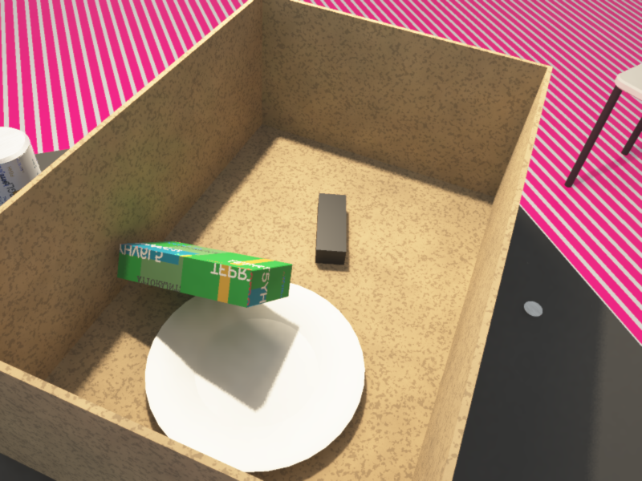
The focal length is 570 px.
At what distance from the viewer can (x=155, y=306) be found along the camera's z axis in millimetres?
677

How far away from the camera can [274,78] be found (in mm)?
869

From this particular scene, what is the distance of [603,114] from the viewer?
1929mm

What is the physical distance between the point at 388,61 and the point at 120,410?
0.548 m

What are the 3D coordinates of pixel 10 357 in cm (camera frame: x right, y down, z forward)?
(-29.3, 11.1, 53.9)

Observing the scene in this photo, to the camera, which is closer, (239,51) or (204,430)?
(204,430)

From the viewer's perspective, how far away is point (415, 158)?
0.868 m

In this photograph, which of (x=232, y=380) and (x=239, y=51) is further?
(x=239, y=51)

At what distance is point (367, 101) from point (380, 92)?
2.7 centimetres

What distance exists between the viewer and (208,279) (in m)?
0.584

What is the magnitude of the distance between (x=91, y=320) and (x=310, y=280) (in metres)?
0.262

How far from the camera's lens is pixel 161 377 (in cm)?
60.1

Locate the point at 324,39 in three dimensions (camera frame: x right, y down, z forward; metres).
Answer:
(0.005, -0.279, 0.793)

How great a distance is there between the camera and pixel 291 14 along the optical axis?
2.580ft

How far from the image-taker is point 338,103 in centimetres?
85.5

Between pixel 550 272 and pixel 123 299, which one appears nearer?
pixel 123 299

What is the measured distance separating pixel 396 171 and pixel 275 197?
0.196 m
